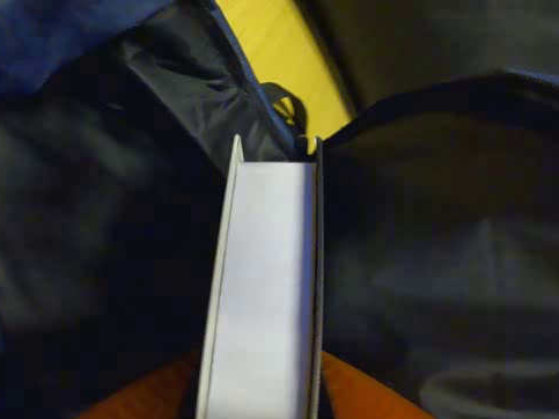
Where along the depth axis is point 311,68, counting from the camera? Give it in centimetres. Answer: 35.5 cm, roughly.
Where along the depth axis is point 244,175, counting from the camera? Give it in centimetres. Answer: 16.0 cm, roughly.
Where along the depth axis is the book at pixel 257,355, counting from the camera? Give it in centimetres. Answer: 10.3 cm, roughly.
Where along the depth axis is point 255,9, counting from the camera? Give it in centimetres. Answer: 26.6 cm, roughly.
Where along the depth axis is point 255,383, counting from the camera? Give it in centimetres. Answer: 9.6 cm, roughly.
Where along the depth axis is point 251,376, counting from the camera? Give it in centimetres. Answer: 9.8 cm, roughly.
